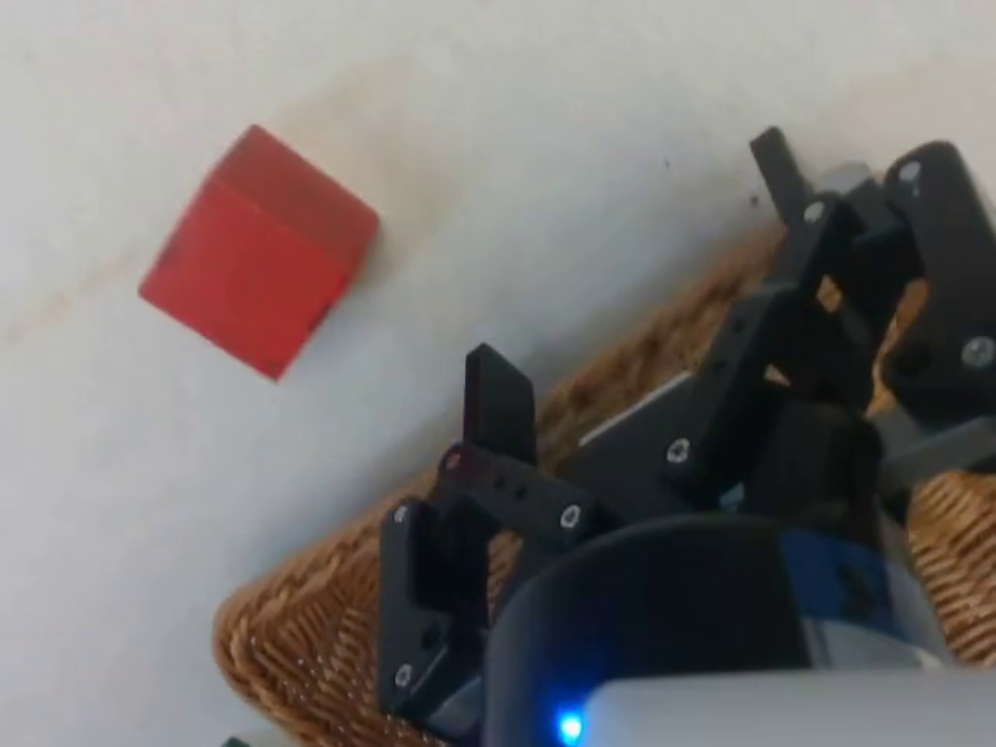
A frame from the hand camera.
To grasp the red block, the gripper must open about 1.9 in.
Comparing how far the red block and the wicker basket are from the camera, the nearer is the red block.
